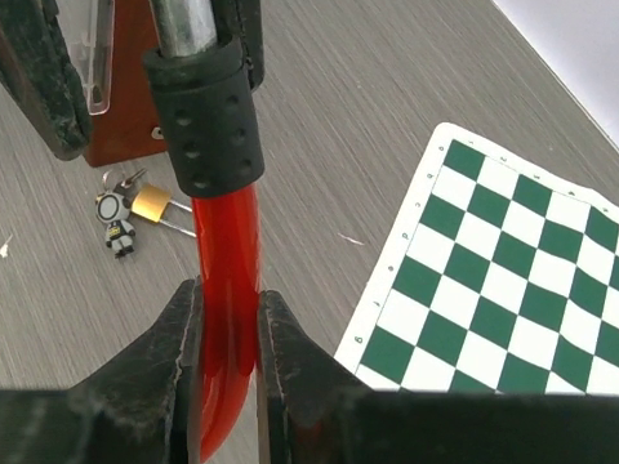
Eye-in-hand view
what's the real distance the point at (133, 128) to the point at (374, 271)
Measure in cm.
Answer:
Straight line: 24.0 cm.
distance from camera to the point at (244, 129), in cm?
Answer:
It's 9.9 cm away.
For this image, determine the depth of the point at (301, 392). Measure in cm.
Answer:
It's 7.9 cm away.
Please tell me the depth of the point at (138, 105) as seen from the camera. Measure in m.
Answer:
I'd estimate 0.434 m.
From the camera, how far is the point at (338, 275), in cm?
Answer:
It's about 48.8 cm away.
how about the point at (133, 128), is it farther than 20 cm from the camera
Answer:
Yes.
